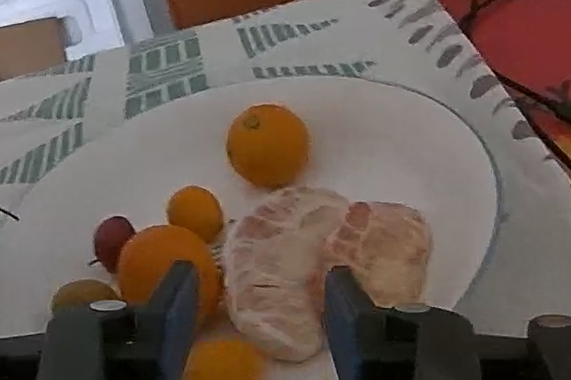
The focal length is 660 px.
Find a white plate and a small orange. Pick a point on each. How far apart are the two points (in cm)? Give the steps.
White plate: at (384, 144), depth ≈ 28.3 cm
Small orange: at (266, 144), depth ≈ 29.2 cm
Difference in the image plane ≈ 5.1 cm
Depth difference = 29.2 - 28.3 = 0.9 cm
Straight-line distance = √(difference in the image plane² + depth difference²) = √(5.1² + 0.9²) = 5.2 cm
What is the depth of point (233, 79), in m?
0.418
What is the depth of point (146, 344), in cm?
9.5
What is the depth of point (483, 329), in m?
0.211
